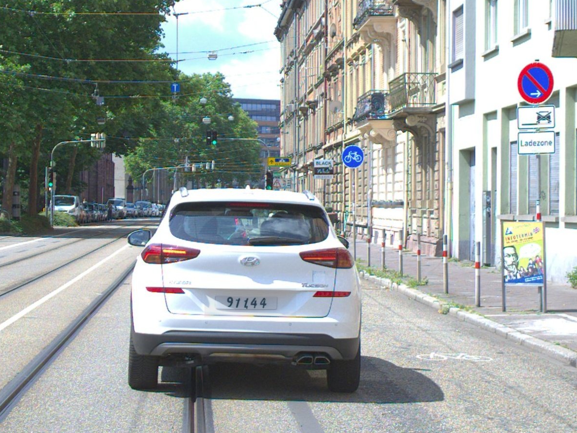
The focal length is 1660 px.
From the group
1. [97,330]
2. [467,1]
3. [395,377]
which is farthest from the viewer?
[467,1]

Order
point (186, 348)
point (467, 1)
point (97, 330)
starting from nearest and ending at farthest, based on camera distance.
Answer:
1. point (186, 348)
2. point (97, 330)
3. point (467, 1)

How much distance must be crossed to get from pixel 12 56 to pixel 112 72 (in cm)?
656

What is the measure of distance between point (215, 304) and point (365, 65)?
58.9m

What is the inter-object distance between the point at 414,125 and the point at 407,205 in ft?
24.6

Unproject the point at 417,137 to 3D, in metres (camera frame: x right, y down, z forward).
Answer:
(4.13, -2.50, 53.28)

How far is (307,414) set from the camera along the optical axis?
39.9ft

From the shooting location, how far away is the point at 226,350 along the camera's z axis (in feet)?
40.2

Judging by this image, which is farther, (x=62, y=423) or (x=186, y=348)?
(x=186, y=348)

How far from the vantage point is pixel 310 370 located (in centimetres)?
1291

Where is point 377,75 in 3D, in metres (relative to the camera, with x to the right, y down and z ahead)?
(3.53, -5.58, 66.37)

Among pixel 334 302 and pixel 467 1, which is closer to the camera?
pixel 334 302

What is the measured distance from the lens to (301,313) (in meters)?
12.2

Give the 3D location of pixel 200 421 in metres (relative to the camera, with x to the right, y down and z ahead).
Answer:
(-0.61, 1.42, 11.56)

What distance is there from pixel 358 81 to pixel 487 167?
33.8 meters

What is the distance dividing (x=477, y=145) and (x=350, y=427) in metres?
30.9

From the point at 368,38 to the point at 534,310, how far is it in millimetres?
46700

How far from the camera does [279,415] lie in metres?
11.9

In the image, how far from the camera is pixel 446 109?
1806 inches

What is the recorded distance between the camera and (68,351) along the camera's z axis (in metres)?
16.8

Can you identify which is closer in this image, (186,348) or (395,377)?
(186,348)

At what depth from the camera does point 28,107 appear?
69398 millimetres

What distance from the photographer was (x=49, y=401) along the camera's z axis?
1264cm
